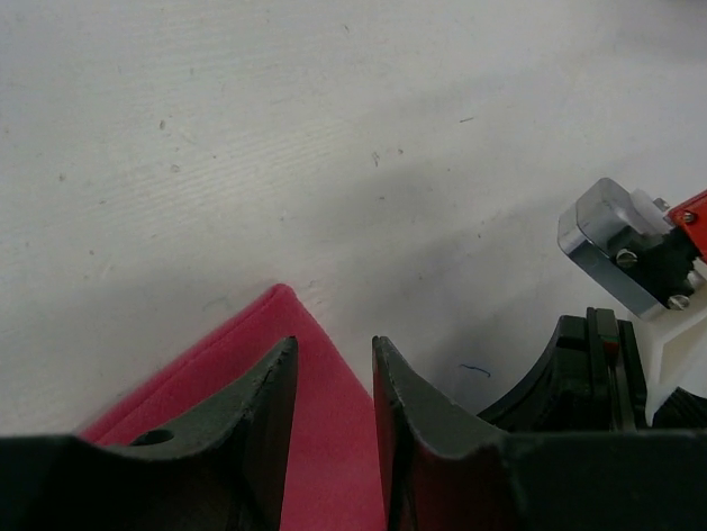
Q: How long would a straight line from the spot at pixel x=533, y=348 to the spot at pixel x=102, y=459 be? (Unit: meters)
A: The 3D distance between the spot at pixel x=533, y=348 and the spot at pixel x=102, y=459 comes to 0.274 meters.
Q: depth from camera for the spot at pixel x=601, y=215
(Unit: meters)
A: In this image, the depth of the spot at pixel x=601, y=215 is roughly 0.137 meters.
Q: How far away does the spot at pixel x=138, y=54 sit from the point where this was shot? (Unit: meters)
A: The range from the camera to the spot at pixel x=138, y=54 is 0.182 meters.
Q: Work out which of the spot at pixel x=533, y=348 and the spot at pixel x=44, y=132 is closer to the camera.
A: Looking at the spot at pixel x=533, y=348 and the spot at pixel x=44, y=132, what sits nearer the lens is the spot at pixel x=44, y=132.
